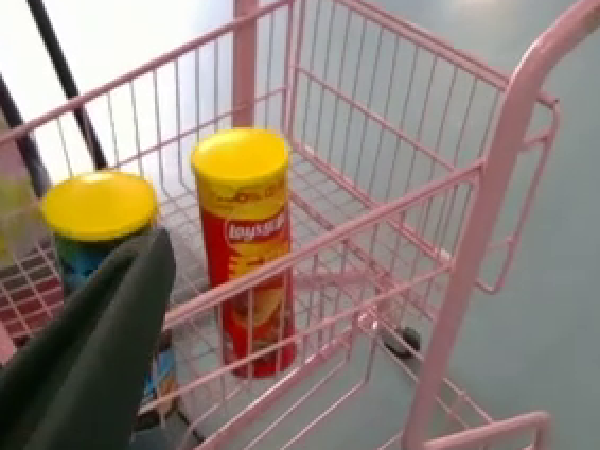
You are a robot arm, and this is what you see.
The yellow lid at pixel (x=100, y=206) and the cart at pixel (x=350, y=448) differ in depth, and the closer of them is the yellow lid.
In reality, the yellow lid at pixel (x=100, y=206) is 0.069 m wide.
